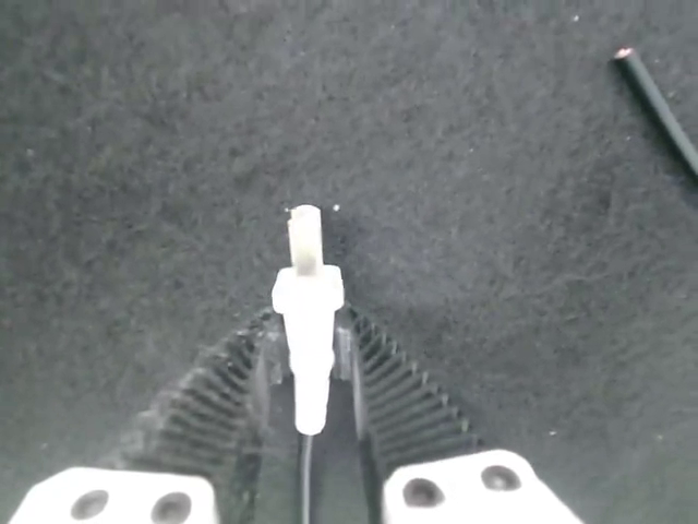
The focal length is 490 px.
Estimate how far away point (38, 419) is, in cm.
12.7
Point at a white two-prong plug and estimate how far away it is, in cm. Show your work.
Location: (308, 285)
Edges: (308, 205), (308, 435)
Apparent size = 435 - 205 = 230 px
Actual size: about 5.6 cm
Distance = focal length * actual size / apparent size = 490 * 5.6 / 230 = 11.9 cm
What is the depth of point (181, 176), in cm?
11.5
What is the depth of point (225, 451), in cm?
8.2
